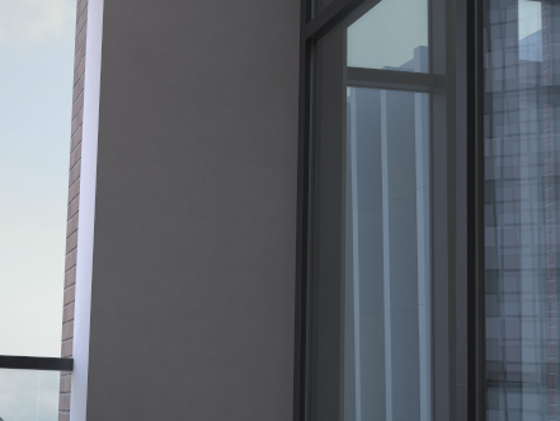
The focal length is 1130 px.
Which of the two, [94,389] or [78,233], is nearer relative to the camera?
[94,389]

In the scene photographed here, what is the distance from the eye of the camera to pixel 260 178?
4.34 m

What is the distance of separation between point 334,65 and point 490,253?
4.47 ft

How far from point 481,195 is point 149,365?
4.99 ft

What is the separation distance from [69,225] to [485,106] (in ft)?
6.91

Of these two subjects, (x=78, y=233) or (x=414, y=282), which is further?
(x=78, y=233)

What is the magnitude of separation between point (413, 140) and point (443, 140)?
0.66ft

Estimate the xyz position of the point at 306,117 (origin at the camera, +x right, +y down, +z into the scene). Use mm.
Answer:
(99, -354, 4380)

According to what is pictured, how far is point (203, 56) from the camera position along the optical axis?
4338 mm

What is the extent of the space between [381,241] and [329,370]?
1.91 feet

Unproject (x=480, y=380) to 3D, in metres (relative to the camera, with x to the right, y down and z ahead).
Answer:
(0.53, 0.45, 3.03)

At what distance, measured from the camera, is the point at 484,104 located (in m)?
3.14

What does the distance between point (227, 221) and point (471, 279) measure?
1374 mm

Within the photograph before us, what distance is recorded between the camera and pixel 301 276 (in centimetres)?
426

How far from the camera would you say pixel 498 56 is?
10.1 ft

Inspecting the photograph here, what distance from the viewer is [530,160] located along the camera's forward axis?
2.90 metres

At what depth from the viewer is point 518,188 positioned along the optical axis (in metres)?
2.94

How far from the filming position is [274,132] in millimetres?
4388

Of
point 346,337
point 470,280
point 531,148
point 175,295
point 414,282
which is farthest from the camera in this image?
point 175,295

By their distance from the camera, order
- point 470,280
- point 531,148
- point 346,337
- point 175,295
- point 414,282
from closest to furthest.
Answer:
point 531,148 < point 470,280 < point 414,282 < point 346,337 < point 175,295

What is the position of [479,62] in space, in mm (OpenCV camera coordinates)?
(540, -401, 3182)

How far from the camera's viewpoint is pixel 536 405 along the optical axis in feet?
9.10
